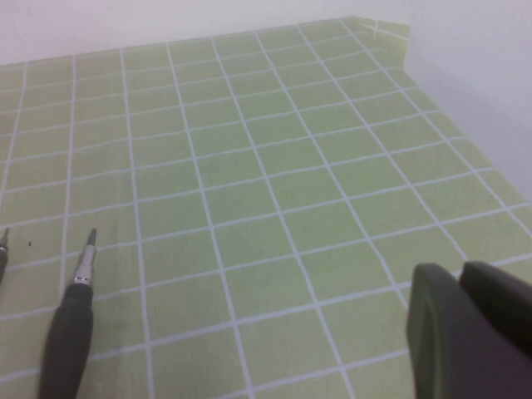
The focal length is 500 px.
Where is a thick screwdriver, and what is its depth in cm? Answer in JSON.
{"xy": [71, 332], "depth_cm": 27.6}
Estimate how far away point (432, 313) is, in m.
0.10
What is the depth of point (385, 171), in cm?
37.7
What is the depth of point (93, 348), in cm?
28.0
